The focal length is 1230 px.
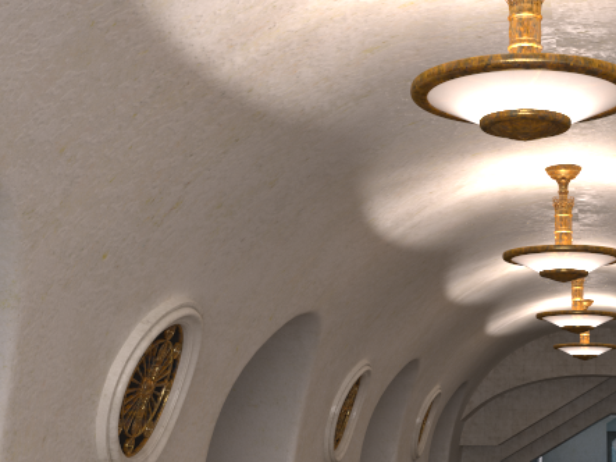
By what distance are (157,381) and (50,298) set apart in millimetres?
2228

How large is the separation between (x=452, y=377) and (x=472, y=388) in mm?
3291

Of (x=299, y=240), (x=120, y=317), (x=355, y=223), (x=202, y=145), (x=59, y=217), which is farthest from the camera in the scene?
(x=355, y=223)

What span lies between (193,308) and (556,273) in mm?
3228

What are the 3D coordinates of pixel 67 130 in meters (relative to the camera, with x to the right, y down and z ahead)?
(-1.05, -0.44, 5.57)

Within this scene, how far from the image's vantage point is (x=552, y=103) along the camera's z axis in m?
5.10

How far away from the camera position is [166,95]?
5.97m

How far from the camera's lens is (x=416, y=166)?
9.16m

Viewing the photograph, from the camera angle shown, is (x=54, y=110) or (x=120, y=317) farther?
(x=120, y=317)

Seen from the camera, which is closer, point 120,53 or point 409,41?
point 120,53

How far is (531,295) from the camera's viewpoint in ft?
58.6

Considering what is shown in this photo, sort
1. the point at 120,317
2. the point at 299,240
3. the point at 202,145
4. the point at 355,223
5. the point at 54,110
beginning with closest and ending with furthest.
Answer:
the point at 54,110
the point at 202,145
the point at 120,317
the point at 299,240
the point at 355,223

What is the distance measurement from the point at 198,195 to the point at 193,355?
161 centimetres

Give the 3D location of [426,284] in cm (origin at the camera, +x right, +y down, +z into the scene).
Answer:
(129, 58, 1341)

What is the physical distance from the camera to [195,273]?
7.92 metres

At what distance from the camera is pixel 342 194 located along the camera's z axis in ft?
29.2

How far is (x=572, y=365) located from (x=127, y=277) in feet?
59.0

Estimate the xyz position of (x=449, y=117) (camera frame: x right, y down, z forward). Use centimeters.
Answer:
(66, -53, 568)

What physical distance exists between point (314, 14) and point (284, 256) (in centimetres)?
338

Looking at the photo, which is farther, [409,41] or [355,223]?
[355,223]

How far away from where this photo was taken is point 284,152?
7523 millimetres

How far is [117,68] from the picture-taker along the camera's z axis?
18.0 feet

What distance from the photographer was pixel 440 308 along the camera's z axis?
1513 centimetres
